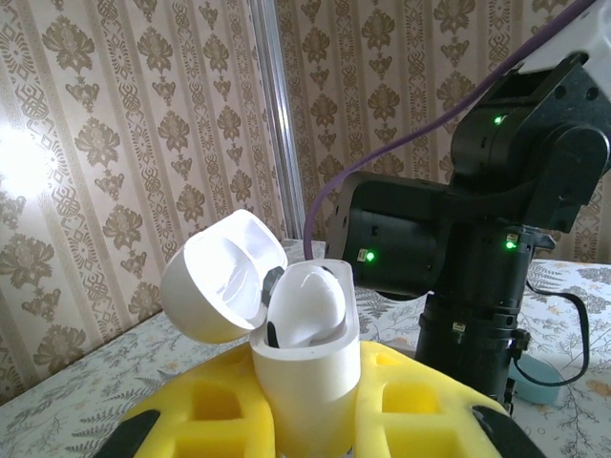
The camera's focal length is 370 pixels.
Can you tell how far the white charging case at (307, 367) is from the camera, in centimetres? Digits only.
6.2
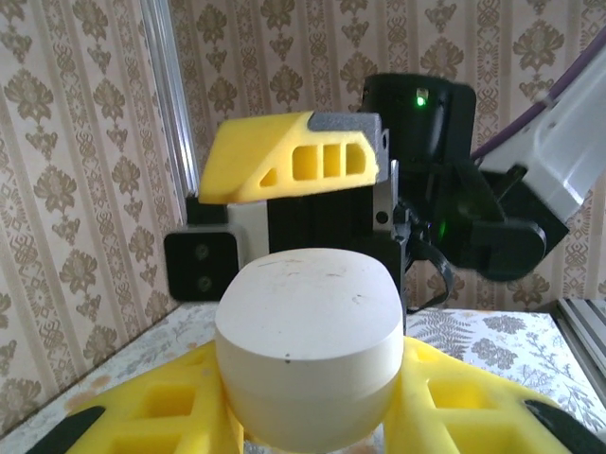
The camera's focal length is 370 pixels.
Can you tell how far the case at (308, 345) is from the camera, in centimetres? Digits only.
6.3
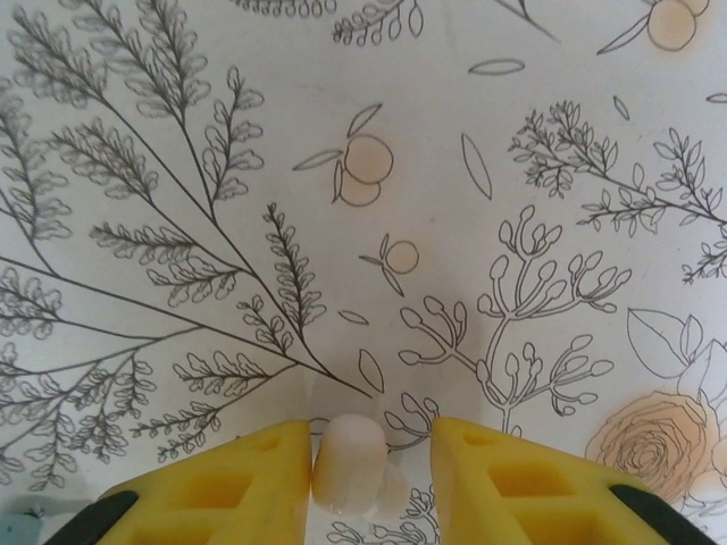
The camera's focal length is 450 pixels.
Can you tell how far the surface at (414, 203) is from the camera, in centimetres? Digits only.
8.8
